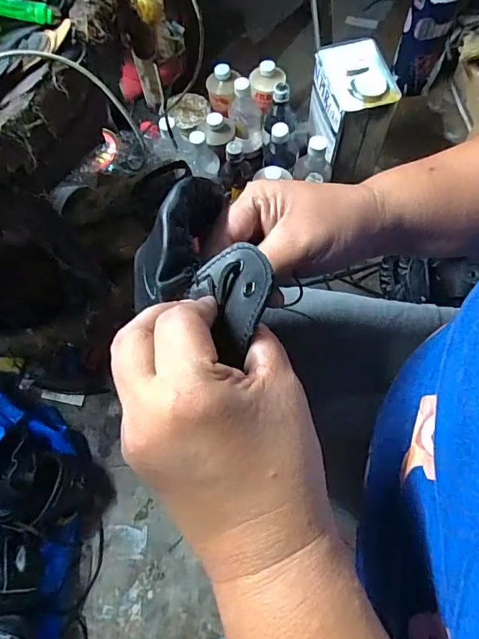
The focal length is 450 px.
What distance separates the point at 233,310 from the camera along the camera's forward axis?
22.0 centimetres

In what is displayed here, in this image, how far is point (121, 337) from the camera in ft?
0.632

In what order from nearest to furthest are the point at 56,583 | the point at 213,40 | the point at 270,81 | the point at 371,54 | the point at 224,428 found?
the point at 224,428 < the point at 56,583 < the point at 371,54 < the point at 270,81 < the point at 213,40

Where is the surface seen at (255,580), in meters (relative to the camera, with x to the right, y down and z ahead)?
(0.006, 0.094, 0.170)

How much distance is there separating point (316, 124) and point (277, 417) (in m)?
0.820

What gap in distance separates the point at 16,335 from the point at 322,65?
0.651m

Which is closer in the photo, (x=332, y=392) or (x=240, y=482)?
(x=240, y=482)

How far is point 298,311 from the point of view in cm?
35.7

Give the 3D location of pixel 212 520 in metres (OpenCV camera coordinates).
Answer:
(-0.010, 0.075, 0.174)

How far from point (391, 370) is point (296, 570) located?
0.207 m

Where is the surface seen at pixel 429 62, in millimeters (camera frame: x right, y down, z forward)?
(412, -559, 941)

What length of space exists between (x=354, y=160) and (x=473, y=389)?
830mm

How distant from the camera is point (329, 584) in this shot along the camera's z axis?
0.169 metres

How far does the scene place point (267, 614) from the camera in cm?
16.5

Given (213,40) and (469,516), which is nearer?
(469,516)

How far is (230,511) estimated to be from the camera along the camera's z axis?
0.171m

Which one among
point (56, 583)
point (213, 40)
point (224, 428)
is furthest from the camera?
point (213, 40)

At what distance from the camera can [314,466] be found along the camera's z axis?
0.183 meters

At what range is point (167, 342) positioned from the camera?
180mm

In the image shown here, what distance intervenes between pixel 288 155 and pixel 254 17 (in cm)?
66.8

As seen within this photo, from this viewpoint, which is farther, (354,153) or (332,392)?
(354,153)

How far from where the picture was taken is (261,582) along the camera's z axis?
169 mm

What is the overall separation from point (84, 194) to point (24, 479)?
0.409 meters
